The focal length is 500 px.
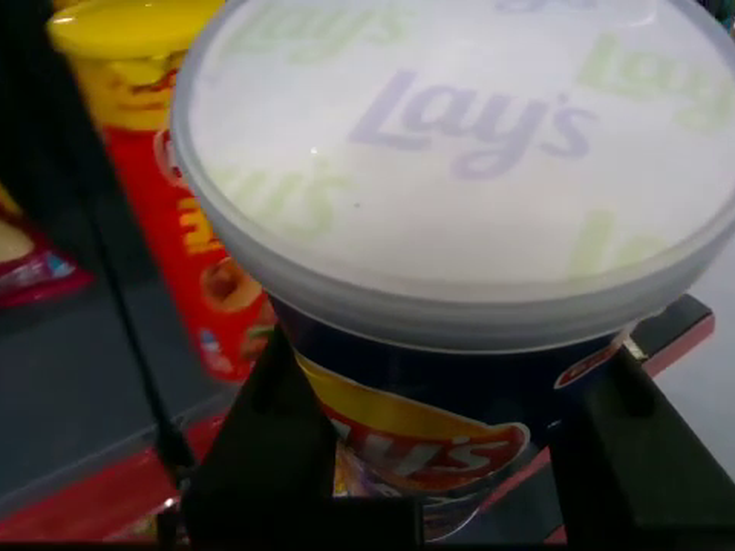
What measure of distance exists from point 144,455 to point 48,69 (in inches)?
13.69

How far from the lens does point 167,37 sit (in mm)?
187

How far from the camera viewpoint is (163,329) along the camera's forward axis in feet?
1.159

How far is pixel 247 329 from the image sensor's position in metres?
0.284

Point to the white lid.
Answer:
(473,138)

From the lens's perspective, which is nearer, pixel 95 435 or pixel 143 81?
pixel 143 81

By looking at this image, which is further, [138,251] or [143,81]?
[138,251]

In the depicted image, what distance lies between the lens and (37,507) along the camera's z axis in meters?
0.266

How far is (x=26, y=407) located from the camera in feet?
1.015

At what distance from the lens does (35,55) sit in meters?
0.433

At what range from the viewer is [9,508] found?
26.3 cm

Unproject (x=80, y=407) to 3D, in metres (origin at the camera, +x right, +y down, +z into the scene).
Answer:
(-0.171, 0.079, 0.307)

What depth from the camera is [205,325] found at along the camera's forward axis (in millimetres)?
280

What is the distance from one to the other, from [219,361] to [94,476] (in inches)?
3.41

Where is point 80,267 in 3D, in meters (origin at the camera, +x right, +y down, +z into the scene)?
(-0.222, -0.006, 0.400)

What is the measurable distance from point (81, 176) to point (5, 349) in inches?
7.47

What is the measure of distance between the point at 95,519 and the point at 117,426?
0.049 metres
